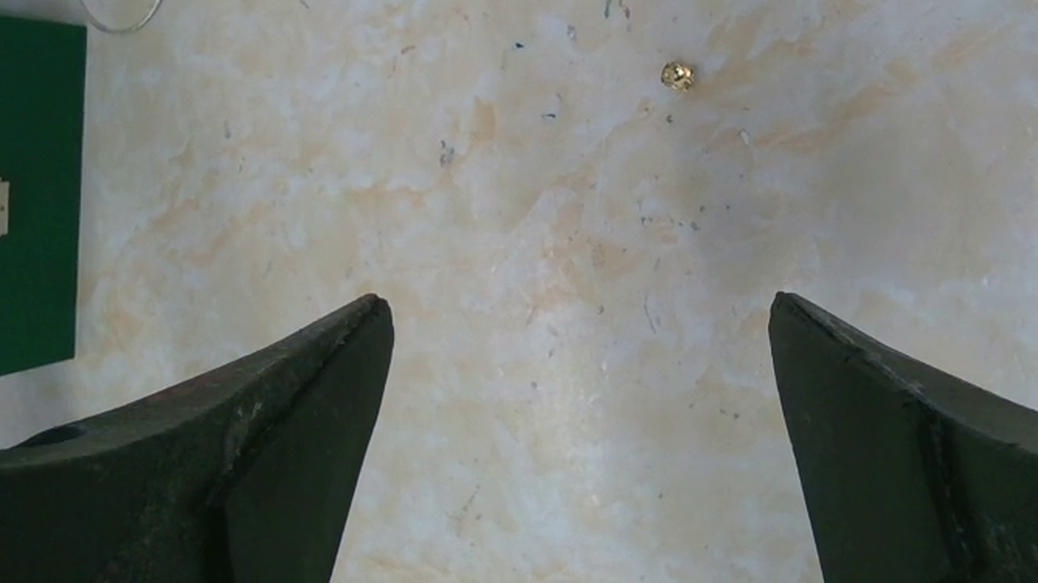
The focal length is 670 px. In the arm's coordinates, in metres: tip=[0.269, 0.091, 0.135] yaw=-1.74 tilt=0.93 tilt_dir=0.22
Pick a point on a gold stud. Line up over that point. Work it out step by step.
Gold stud: at (677, 72)
Where the gripper would land: (727, 259)
Gap right in the image: about -0.018 m
Gap up in the image: about 0.072 m
Image right, in the arm's axes = (cos(yaw), sin(yaw)) = (cos(-1.74), sin(-1.74)) = (-0.168, -0.986)
Image up, in the arm's axes = (-sin(yaw), cos(yaw)) = (0.986, -0.168)
Move = gap right * image right + gap up * image up = -0.018 * (-0.168, -0.986) + 0.072 * (0.986, -0.168) = (0.074, 0.006) m
Target = tip + move = (0.269, 0.091) + (0.074, 0.006) = (0.343, 0.097) m
Distance to move = sqrt(0.074^2 + 0.006^2) = 0.074 m
Already lined up (within 0.02 m)? 0.074 >= 0.02, so no
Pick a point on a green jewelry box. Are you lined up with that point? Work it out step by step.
Green jewelry box: at (10, 56)
Where the gripper would land: (727, 259)
Gap right in the image: about -0.421 m
Gap up in the image: about 0.106 m
Image right, in the arm's axes = (cos(yaw), sin(yaw)) = (cos(-1.74), sin(-1.74)) = (-0.168, -0.986)
Image up, in the arm's axes = (-sin(yaw), cos(yaw)) = (0.986, -0.168)
Move = gap right * image right + gap up * image up = -0.421 * (-0.168, -0.986) + 0.106 * (0.986, -0.168) = (0.175, 0.397) m
Target = tip + move = (0.269, 0.091) + (0.175, 0.397) = (0.444, 0.488) m
Distance to move = sqrt(0.175^2 + 0.397^2) = 0.434 m
Lined up (within 0.02 m)? 0.434 >= 0.02, so no
